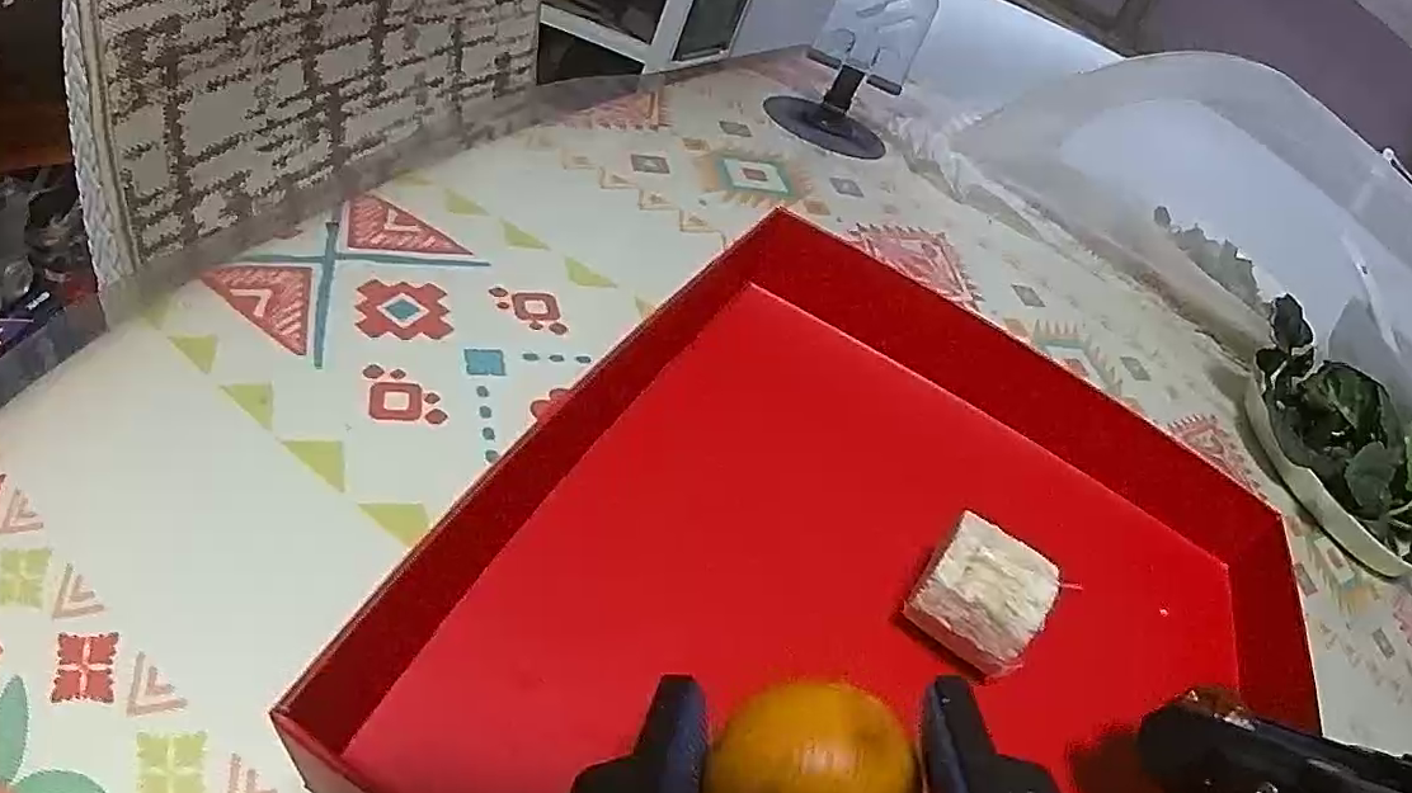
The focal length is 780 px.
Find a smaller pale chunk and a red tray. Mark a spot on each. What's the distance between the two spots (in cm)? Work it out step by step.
Smaller pale chunk: pixel (984, 596), depth: about 18.4 cm
Red tray: pixel (730, 510), depth: about 20.9 cm
Offset in the image plane: about 6.7 cm
Depth offset = 20.9 - 18.4 = 2.5 cm
Distance = sqrt(offset in the image plane^2 + depth offset^2) = sqrt(6.7^2 + 2.5^2) = 7.2 cm
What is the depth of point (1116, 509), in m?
0.29
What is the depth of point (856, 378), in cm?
27.2
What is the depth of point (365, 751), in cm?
12.8
